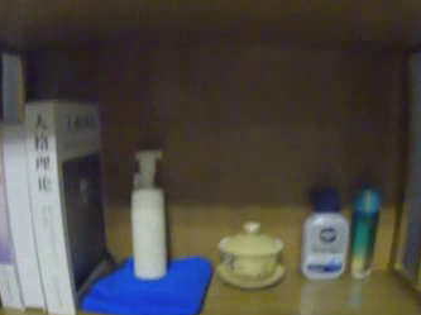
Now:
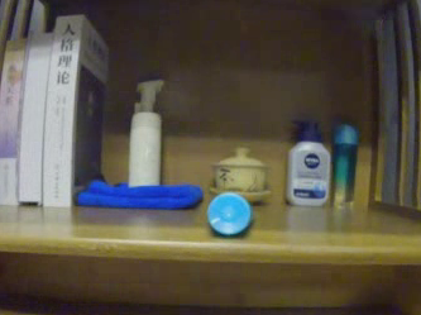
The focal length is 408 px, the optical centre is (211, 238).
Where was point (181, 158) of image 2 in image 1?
[189, 229]
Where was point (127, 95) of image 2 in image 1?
[124, 164]
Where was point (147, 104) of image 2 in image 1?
[147, 177]
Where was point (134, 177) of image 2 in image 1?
[140, 263]
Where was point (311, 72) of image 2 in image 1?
[331, 126]
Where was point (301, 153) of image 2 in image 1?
[317, 227]
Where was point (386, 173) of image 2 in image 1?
[408, 240]
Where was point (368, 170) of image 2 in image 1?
[390, 233]
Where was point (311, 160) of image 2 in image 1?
[327, 233]
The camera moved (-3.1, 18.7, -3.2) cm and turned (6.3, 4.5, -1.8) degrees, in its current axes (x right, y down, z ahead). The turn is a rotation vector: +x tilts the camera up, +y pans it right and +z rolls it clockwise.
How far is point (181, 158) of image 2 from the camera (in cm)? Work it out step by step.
Match in image 1: (189, 229)
Lens distortion: too large to triangulate
Depth by eye ≈ 60.2 cm
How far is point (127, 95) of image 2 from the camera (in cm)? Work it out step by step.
Match in image 1: (124, 164)
Lens distortion: too large to triangulate
Depth by eye ≈ 58.0 cm
